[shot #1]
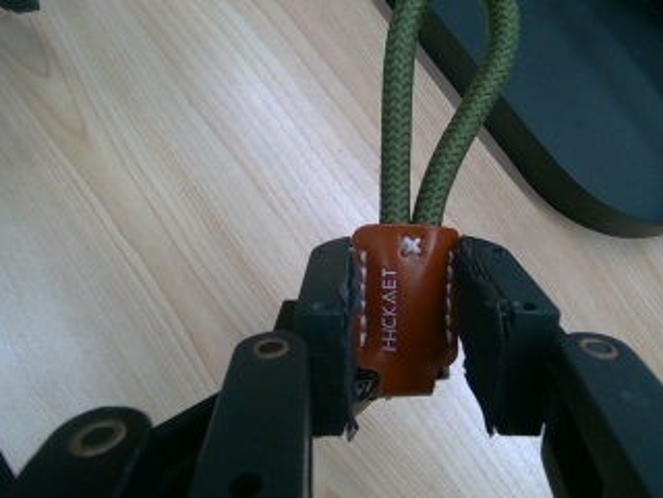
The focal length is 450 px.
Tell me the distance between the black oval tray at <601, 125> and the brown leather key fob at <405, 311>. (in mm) approximately 235 millimeters
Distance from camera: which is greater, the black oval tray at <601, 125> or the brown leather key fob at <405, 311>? the black oval tray
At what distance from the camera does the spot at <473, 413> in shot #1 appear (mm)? approximately 218 millimeters
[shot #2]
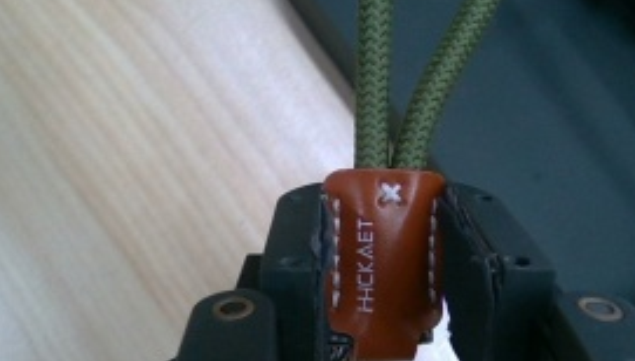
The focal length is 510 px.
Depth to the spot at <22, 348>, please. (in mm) approximately 211 millimeters
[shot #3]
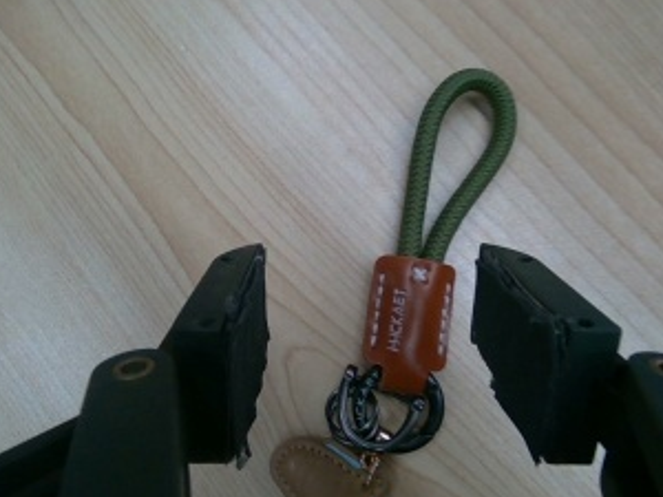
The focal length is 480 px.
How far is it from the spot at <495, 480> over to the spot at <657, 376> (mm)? approximately 95 millimeters
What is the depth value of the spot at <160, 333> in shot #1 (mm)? approximately 220 millimeters
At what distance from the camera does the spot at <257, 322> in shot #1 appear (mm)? approximately 223 millimeters
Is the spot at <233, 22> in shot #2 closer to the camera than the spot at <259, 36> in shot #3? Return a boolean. false
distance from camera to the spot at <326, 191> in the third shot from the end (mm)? approximately 239 millimeters
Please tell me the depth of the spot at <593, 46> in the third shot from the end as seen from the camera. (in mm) approximately 269 millimeters
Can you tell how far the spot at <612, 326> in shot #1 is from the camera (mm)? approximately 231 millimeters
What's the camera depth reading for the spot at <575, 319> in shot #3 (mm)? approximately 71 millimeters
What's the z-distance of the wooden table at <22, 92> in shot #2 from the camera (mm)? approximately 235 millimeters
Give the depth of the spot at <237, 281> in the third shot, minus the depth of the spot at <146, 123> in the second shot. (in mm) -151 millimeters
